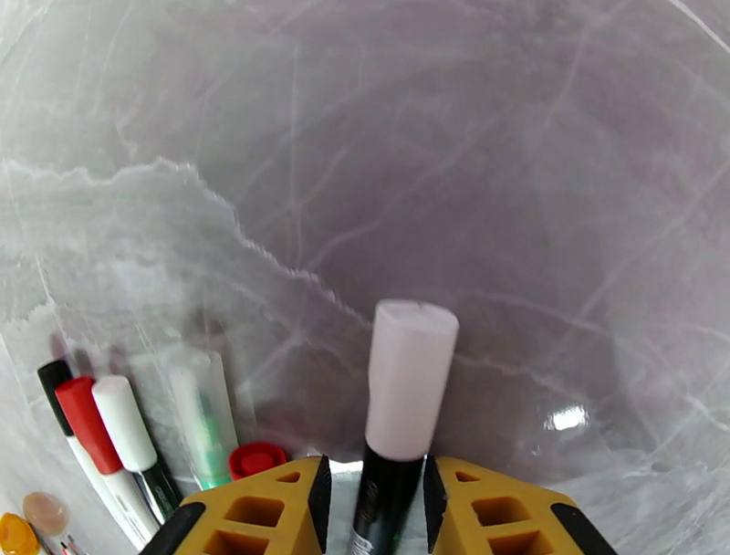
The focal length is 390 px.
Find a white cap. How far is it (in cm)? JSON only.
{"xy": [414, 334], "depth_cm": 7.2}
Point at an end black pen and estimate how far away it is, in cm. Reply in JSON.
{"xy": [115, 400], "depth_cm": 9.7}
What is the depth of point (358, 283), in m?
0.09
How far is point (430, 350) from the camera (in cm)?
7.3
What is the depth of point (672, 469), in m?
0.08
